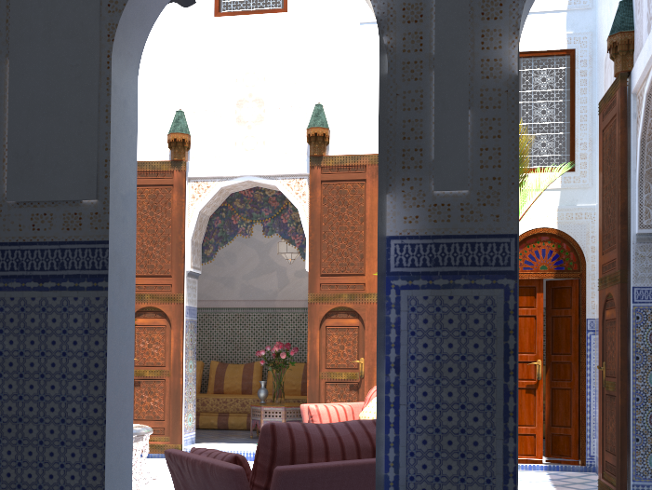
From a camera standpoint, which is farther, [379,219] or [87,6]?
[87,6]

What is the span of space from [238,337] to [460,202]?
7476 mm

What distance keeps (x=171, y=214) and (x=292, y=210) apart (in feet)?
3.38

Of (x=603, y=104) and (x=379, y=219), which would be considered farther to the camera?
(x=603, y=104)

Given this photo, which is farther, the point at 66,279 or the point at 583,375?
the point at 583,375

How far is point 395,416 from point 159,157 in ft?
18.4

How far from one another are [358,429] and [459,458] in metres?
0.97

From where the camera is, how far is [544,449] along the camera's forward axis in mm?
6882

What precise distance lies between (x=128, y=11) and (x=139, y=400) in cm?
526

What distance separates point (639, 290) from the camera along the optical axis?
4.55 metres

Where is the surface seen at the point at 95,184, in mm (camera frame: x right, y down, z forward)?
(-596, -152, 2156)

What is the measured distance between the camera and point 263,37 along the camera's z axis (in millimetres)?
7126

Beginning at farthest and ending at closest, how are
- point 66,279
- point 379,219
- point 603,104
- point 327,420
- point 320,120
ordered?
point 320,120 > point 327,420 > point 603,104 > point 66,279 > point 379,219

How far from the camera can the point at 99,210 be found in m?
2.15

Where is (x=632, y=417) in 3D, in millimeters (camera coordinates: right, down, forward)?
(1722, 967, 4461)

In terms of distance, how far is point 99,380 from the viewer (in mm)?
2094

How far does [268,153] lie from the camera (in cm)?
699

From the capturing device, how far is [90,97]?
2.19 m

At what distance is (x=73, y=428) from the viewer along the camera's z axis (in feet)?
6.86

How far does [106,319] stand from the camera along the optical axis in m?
2.11

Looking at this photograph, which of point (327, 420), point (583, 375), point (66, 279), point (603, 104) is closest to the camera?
point (66, 279)

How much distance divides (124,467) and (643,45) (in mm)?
3656

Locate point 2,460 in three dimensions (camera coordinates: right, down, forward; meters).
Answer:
(-0.85, 0.57, 2.12)
